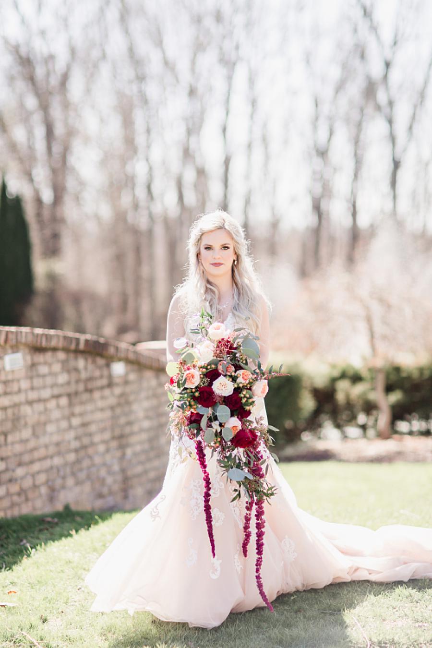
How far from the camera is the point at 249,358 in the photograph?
3.00 m

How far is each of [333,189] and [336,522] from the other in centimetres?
1931

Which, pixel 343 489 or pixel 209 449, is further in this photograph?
pixel 343 489

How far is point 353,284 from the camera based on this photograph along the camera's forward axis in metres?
11.0

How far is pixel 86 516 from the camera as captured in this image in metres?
5.44

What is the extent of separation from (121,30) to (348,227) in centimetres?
1128

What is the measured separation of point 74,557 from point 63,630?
1146mm

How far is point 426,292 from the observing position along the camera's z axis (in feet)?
40.4

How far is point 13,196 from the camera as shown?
1834 cm

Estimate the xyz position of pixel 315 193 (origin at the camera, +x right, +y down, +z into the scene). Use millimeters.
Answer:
(3820, -5023, 22594)

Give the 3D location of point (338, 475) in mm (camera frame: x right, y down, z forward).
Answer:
(1682, 2083, 8039)

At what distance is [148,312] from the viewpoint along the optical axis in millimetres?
24562

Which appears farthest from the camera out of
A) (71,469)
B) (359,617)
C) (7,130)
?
(7,130)

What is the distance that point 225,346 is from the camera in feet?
9.66

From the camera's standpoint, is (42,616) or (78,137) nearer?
(42,616)

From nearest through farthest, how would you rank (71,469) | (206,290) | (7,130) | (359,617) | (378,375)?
1. (359,617)
2. (206,290)
3. (71,469)
4. (378,375)
5. (7,130)

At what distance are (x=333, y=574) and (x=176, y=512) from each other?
1.00 m

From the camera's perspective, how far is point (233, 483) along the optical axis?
3139mm

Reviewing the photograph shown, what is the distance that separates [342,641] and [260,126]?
69.3 ft

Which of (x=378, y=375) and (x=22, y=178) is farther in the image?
(x=22, y=178)

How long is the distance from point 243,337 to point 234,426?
459 mm

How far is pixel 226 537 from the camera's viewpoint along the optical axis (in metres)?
3.05

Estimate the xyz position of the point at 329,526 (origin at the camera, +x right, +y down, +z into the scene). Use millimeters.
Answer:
(729, 1299, 3764)
